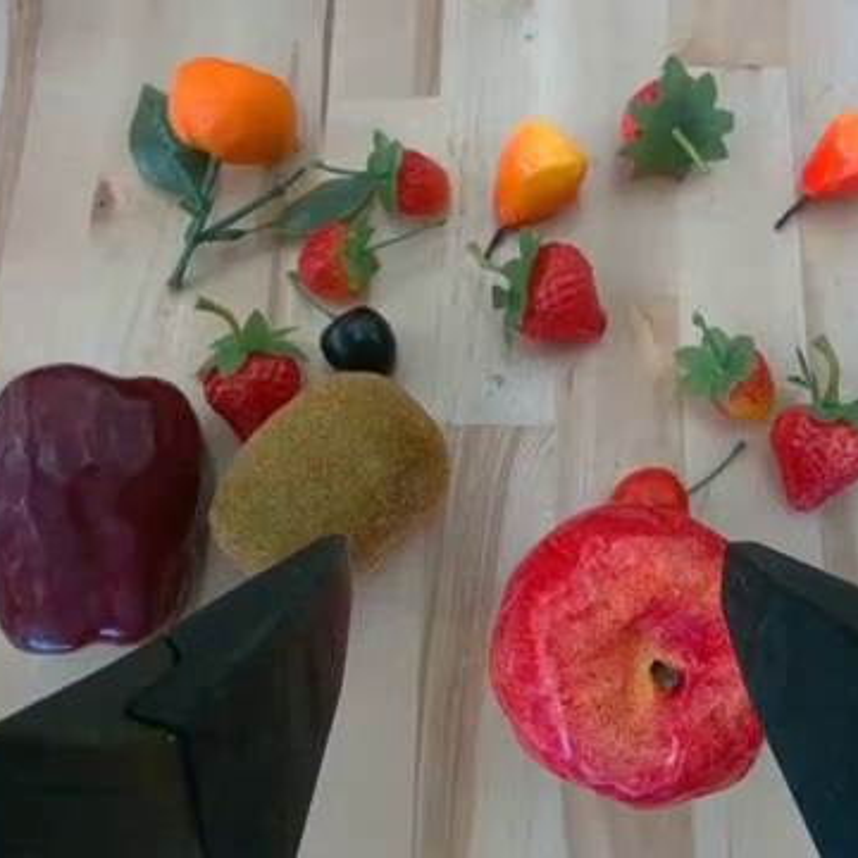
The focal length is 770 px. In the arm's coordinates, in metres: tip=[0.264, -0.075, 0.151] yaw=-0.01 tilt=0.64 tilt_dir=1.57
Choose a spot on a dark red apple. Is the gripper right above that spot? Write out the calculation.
Dark red apple: at (84, 504)
Where the gripper would land: (513, 615)
Offset right in the picture: about -0.115 m
Offset up in the picture: about 0.029 m
Picture right, in the arm's axes = (cos(yaw), sin(yaw)) = (cos(-0.01), sin(-0.01)) = (1.000, -0.010)
Picture up, in the arm's axes = (-sin(yaw), cos(yaw)) = (0.010, 1.000)
Move = offset right * picture right + offset up * picture up = -0.115 * (1.000, -0.010) + 0.029 * (0.010, 1.000) = (-0.115, 0.030) m
Target = tip + move = (0.264, -0.075) + (-0.115, 0.030) = (0.149, -0.045) m
Length of the move = sqrt((-0.115)^2 + 0.030^2) = 0.119 m
Lined up (within 0.02 m)? 0.119 >= 0.02, so no
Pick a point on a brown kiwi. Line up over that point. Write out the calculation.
Brown kiwi: at (332, 465)
Where the gripper would land: (513, 615)
Offset right in the picture: about -0.048 m
Offset up in the picture: about 0.041 m
Picture right, in the arm's axes = (cos(yaw), sin(yaw)) = (cos(-0.01), sin(-0.01)) = (1.000, -0.010)
Picture up, in the arm's axes = (-sin(yaw), cos(yaw)) = (0.010, 1.000)
Move = offset right * picture right + offset up * picture up = -0.048 * (1.000, -0.010) + 0.041 * (0.010, 1.000) = (-0.048, 0.041) m
Target = tip + move = (0.264, -0.075) + (-0.048, 0.041) = (0.216, -0.034) m
Length of the move = sqrt((-0.048)^2 + 0.041^2) = 0.063 m
Lined up before moving (within 0.02 m)? 0.063 >= 0.02, so no
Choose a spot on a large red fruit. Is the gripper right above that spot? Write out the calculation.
Large red fruit: at (628, 649)
Where the gripper would land: (513, 615)
Offset right in the picture: about 0.027 m
Offset up in the picture: about -0.010 m
Picture right, in the arm's axes = (cos(yaw), sin(yaw)) = (cos(-0.01), sin(-0.01)) = (1.000, -0.010)
Picture up, in the arm's axes = (-sin(yaw), cos(yaw)) = (0.010, 1.000)
Move = offset right * picture right + offset up * picture up = 0.027 * (1.000, -0.010) + (-0.010) * (0.010, 1.000) = (0.027, -0.010) m
Target = tip + move = (0.264, -0.075) + (0.027, -0.010) = (0.291, -0.085) m
Length of the move = sqrt(0.027^2 + (-0.010)^2) = 0.029 m
Lined up (within 0.02 m)? 0.029 >= 0.02, so no
